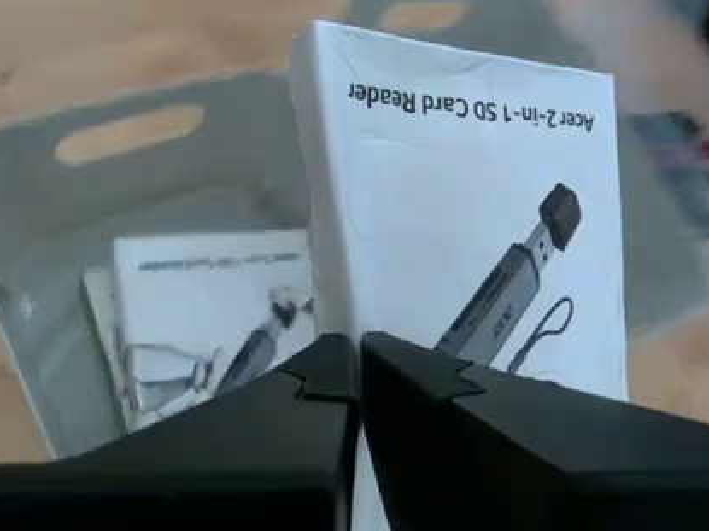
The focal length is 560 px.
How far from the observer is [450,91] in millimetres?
121

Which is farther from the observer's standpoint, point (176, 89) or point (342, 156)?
point (176, 89)

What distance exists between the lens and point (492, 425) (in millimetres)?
54

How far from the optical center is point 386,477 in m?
0.08

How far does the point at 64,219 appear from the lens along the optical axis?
222 mm

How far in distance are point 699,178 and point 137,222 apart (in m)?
0.39

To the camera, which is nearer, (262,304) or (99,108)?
(99,108)

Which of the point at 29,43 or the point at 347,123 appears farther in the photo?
the point at 29,43

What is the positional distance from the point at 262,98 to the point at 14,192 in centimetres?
10.1

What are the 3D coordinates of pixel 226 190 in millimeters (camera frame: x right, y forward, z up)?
(-62, 262, 36)

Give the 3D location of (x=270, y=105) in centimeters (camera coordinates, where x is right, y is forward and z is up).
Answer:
(-3.5, 22.5, 6.6)

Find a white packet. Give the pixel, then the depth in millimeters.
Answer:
(463,202), 122 millimeters

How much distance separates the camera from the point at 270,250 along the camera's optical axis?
0.810 ft

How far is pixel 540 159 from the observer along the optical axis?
0.13 m

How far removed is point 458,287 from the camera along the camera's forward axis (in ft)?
0.39

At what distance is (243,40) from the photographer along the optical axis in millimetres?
317

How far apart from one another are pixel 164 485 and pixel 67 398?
20.8cm

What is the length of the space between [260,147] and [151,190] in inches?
2.09
